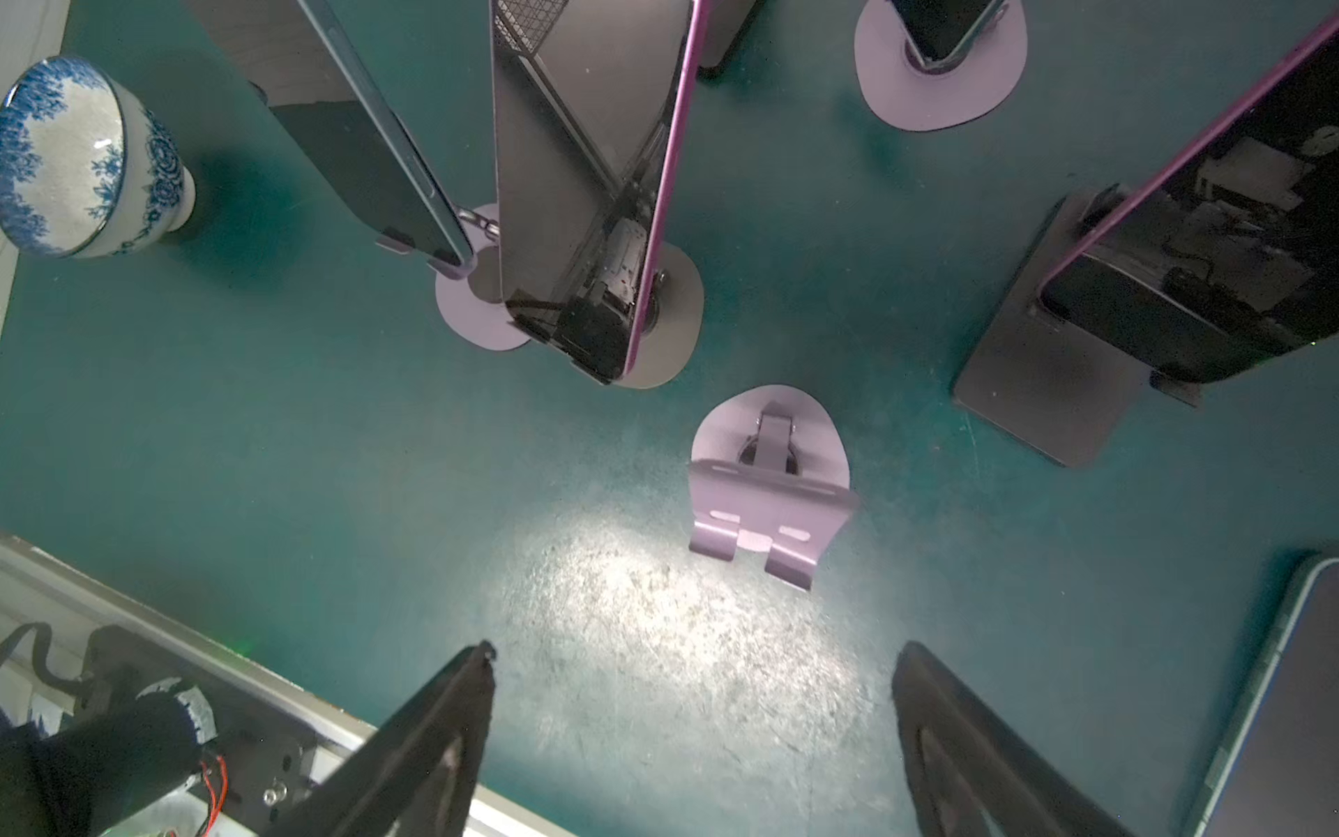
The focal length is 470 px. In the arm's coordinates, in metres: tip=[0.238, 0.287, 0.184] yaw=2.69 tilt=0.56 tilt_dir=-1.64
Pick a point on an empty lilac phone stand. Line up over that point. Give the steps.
Empty lilac phone stand: at (768, 492)
Where the gripper would land: (759, 516)
Error right in the image ≈ 0.012 m
Error up in the image ≈ 0.026 m
Image right, in the arm's axes = (cos(yaw), sin(yaw)) = (cos(2.69), sin(2.69)) = (-0.900, 0.436)
Image up, in the arm's axes = (-sin(yaw), cos(yaw)) = (-0.436, -0.900)
Move = error right × image right + error up × image up = 0.012 × (-0.900, 0.436) + 0.026 × (-0.436, -0.900) = (-0.022, -0.018) m
Goal = tip + move = (0.238, 0.287) + (-0.022, -0.018) = (0.216, 0.269) m
Distance to move = √((-0.022)² + (-0.018)²) = 0.028 m
Lined up before moving (within 0.02 m)? 0.028 ≥ 0.02, so no
